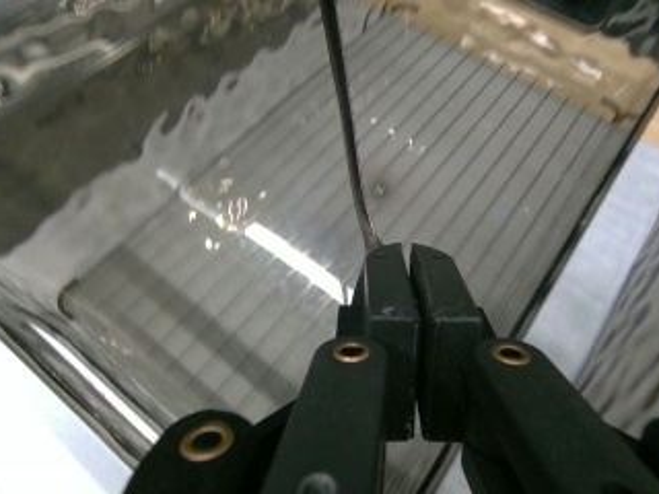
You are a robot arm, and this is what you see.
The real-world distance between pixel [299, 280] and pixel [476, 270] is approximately 0.075 meters.
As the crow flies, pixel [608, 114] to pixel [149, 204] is 0.235 meters.
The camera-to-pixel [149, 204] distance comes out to 0.209 meters.
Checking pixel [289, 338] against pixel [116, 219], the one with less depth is pixel [289, 338].
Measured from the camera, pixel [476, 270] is 0.187 meters away.
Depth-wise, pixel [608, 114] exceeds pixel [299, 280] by 0.036 meters.
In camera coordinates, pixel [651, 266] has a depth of 0.163 meters.
